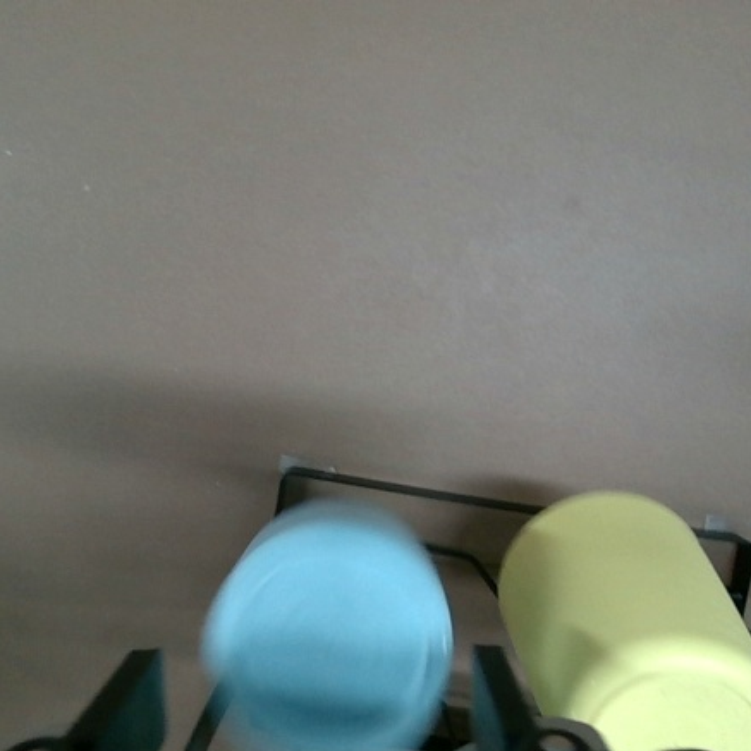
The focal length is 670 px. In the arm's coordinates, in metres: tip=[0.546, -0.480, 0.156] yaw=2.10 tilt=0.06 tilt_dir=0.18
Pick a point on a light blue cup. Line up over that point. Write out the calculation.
Light blue cup: at (327, 634)
Going straight down, the gripper lands at: (326, 626)
Error right in the image ≈ 0.001 m
Error up in the image ≈ -0.003 m
Image right, in the arm's axes = (cos(yaw), sin(yaw)) = (cos(2.10), sin(2.10)) = (-0.505, 0.863)
Image up, in the arm's axes = (-sin(yaw), cos(yaw)) = (-0.863, -0.505)
Move = error right * image right + error up * image up = 0.001 * (-0.505, 0.863) + (-0.003) * (-0.863, -0.505) = (0.002, 0.002) m
Target = tip + move = (0.546, -0.480) + (0.002, 0.002) = (0.548, -0.478) m
Distance to move = sqrt(0.002^2 + 0.002^2) = 0.003 m
Lined up already (within 0.02 m)? 0.003 < 0.02, so yes
